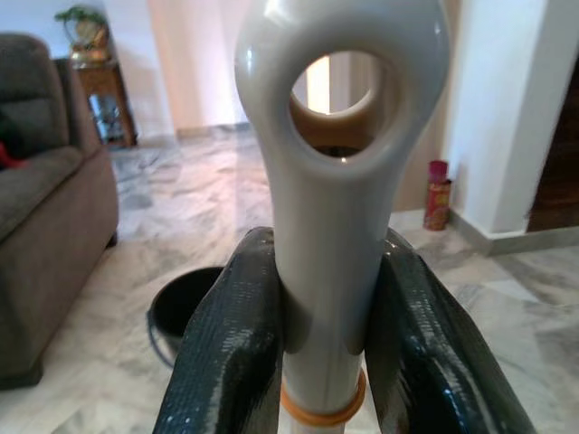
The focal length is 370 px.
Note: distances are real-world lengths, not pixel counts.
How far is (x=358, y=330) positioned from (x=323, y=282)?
0.73 inches

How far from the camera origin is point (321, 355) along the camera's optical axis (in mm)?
80

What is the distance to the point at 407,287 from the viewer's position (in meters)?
0.07

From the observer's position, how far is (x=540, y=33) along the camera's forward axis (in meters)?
1.02

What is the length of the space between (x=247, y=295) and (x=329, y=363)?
0.097 ft

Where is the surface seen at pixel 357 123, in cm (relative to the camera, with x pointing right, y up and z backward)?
(1.2, 1.7, -6.6)

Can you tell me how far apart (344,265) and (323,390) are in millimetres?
41

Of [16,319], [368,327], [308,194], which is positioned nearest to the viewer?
[308,194]

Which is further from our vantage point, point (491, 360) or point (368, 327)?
point (368, 327)

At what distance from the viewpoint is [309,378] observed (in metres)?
0.09

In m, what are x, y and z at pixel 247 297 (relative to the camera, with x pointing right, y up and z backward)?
(-0.008, -0.014, -0.065)

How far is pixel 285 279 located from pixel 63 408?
3.807ft

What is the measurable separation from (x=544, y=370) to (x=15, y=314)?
132.4 cm

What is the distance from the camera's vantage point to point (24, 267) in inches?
35.48

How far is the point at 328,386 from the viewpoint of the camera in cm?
8.8

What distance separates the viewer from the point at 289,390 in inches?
3.61

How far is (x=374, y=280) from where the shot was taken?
0.07 metres

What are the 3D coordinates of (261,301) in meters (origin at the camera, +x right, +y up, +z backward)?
(-0.006, -0.015, -0.065)

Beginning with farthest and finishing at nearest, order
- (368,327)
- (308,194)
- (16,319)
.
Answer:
(16,319)
(368,327)
(308,194)

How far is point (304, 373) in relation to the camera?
0.09 meters

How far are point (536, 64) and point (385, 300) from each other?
128.6 centimetres

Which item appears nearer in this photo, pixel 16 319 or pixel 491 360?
pixel 491 360
